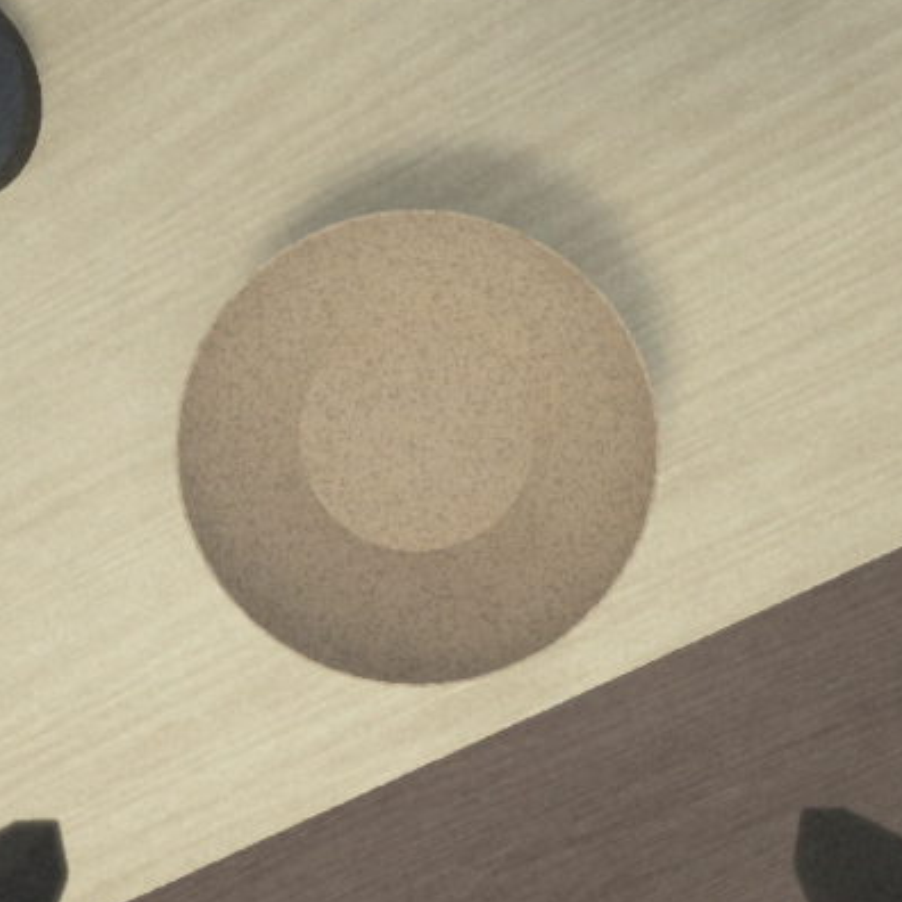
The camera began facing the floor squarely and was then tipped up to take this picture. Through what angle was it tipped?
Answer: 11 degrees
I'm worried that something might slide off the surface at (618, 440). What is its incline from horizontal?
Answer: 59 degrees
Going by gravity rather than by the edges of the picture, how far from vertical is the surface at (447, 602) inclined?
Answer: 38 degrees
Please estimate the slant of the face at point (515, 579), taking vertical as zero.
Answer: 37 degrees
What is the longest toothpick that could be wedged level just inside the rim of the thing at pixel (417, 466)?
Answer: 18.7 cm
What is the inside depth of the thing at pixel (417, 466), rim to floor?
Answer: 6.0 cm
